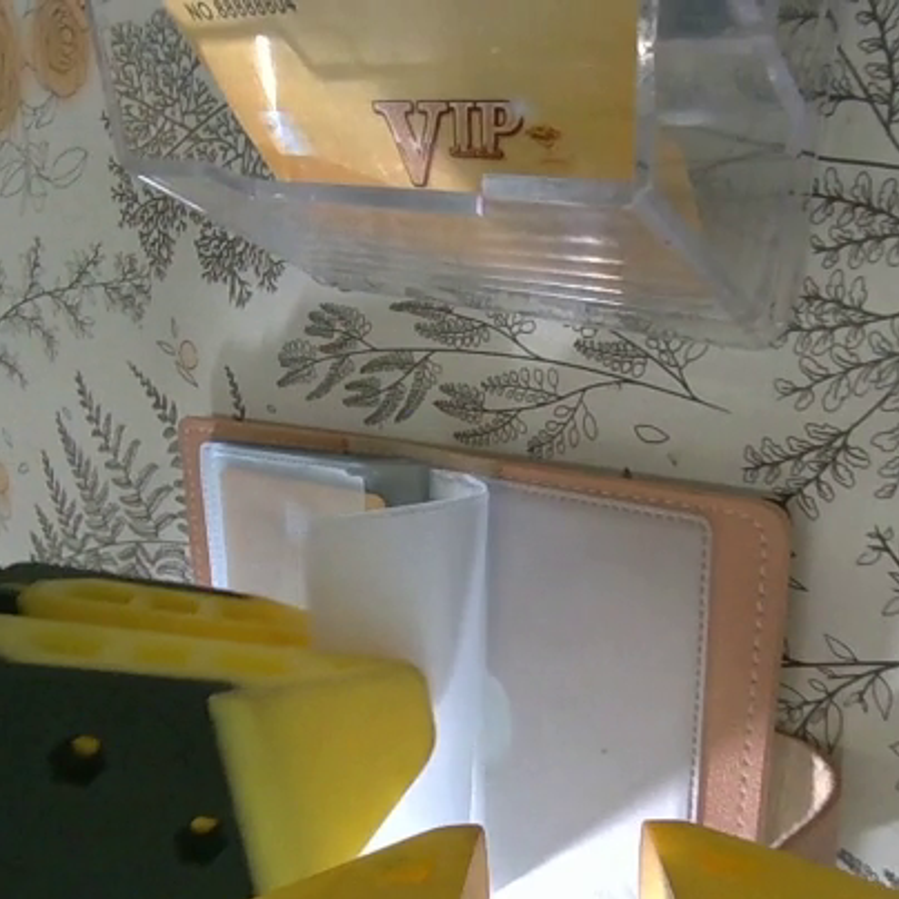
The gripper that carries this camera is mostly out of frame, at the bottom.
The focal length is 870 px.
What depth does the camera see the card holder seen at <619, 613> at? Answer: 14.9 centimeters
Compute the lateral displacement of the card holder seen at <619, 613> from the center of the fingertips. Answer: 1.0 centimeters right
